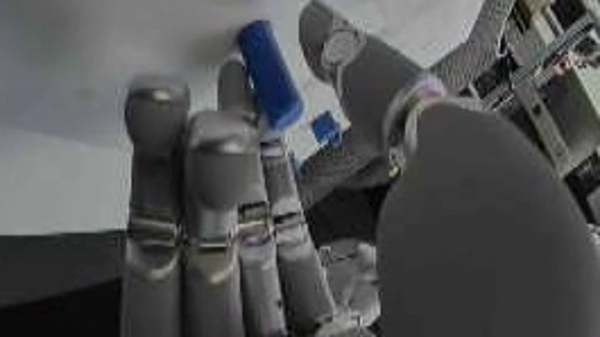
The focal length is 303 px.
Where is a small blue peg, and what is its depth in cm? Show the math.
Location: (270, 73)
Edge pixels: (246, 26), (289, 127)
Size in pixels = sqrt((289 - 246)**2 + (127 - 26)**2) = 110 px
True size ~ 4.1 cm
Depth = focal length * true size / size in pixels = 303 * 4.1 / 110 = 11.3 cm
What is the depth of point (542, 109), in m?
1.032
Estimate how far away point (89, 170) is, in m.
0.140
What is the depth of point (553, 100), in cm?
109.1
